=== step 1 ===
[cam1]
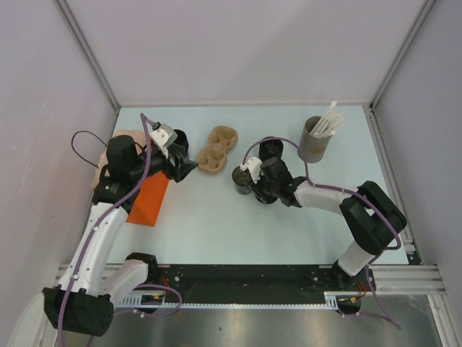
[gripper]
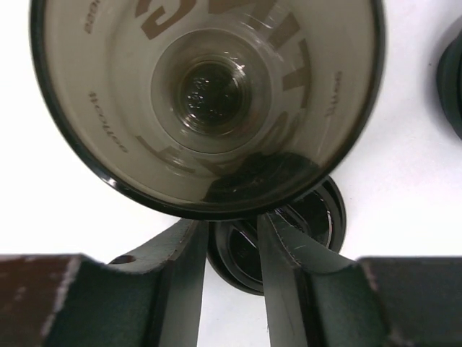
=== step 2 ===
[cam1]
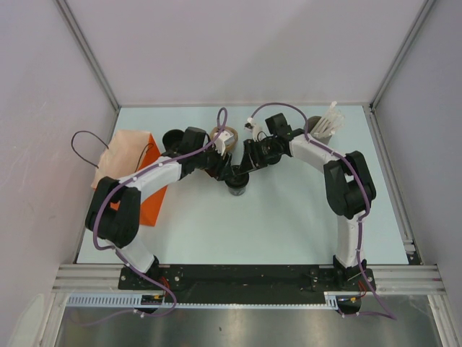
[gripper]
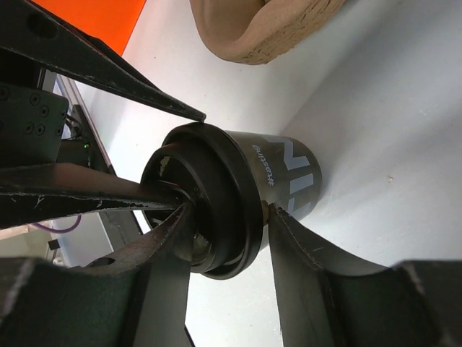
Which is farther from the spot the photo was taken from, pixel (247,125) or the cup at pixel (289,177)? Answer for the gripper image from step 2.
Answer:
Pixel (247,125)
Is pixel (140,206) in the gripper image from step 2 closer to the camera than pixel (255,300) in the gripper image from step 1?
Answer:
Yes
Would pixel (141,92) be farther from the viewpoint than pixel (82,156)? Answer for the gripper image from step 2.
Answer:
No
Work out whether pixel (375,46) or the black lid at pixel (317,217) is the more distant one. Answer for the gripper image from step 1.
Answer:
The black lid at pixel (317,217)
